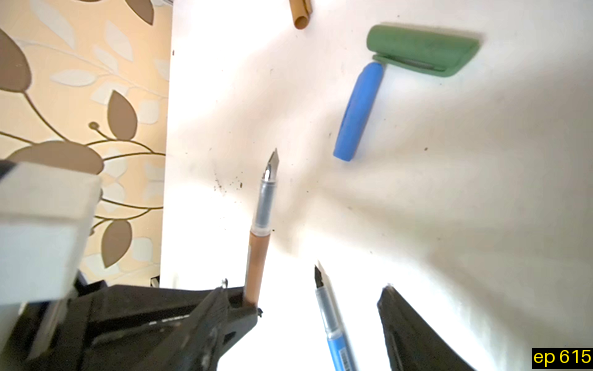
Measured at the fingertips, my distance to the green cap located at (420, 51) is 0.128m.
